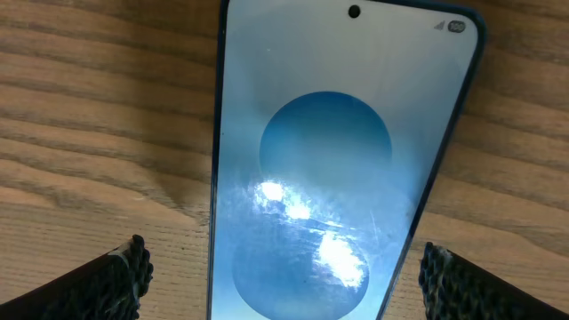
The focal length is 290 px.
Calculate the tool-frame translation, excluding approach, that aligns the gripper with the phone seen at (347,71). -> The gripper should go 0.8 in to the right and 2.3 in up.
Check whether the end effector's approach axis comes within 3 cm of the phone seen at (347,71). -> No.
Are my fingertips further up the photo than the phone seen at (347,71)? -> No.
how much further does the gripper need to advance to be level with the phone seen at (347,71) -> Around 0.8 in to go.
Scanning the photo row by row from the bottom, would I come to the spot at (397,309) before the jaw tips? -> Yes.
